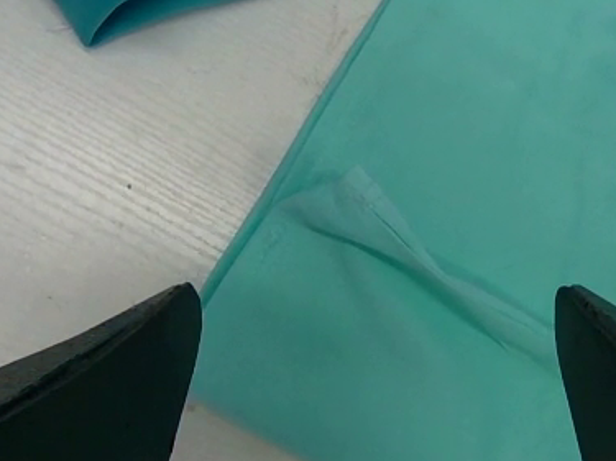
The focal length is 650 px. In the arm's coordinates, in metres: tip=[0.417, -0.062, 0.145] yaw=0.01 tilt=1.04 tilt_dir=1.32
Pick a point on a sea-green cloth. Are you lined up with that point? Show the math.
Sea-green cloth: pixel (559, 109)
Spot straight below the gripper: (267, 291)
Gap right in the image ≈ 0.143 m
Gap up in the image ≈ 0.092 m
Image right, in the arm's axes = (cos(yaw), sin(yaw)) = (cos(0.01), sin(0.01)) = (1.000, 0.010)
Image up, in the arm's axes = (-sin(yaw), cos(yaw)) = (-0.010, 1.000)
Move = gap right * image right + gap up * image up = 0.143 * (1.000, 0.010) + 0.092 * (-0.010, 1.000) = (0.142, 0.093) m
Goal = tip + move = (0.417, -0.062) + (0.142, 0.093) = (0.559, 0.031) m
Length of the move = sqrt(0.142^2 + 0.093^2) = 0.170 m
Lined up (within 0.02 m)? 0.170 >= 0.02, so no
